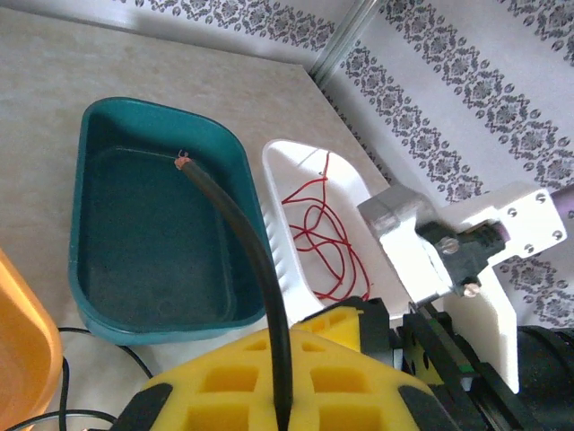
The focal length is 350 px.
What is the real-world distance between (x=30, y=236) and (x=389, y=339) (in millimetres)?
294

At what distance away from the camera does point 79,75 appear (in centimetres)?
43.0

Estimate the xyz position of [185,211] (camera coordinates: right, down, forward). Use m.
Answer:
(-0.105, -0.008, 0.387)

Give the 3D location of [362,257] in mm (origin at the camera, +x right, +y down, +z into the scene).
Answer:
(111, 53, 480)

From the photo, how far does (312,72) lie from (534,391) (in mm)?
799

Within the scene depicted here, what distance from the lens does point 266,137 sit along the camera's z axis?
554 mm

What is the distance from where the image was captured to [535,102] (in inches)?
21.37

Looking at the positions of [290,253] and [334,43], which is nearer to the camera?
[290,253]

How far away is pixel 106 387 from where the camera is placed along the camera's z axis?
26.1 cm

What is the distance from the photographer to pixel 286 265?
0.356 m

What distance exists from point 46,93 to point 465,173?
647 millimetres

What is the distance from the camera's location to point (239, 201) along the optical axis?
38.2 centimetres

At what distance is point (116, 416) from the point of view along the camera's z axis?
0.255 m

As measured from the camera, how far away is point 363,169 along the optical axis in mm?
652

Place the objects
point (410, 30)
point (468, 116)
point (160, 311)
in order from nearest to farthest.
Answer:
point (160, 311) → point (468, 116) → point (410, 30)

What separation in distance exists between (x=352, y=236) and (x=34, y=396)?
1.271 feet

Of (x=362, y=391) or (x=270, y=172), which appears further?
(x=270, y=172)

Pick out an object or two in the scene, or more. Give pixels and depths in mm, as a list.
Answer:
- white tray (287, 166): 489 mm
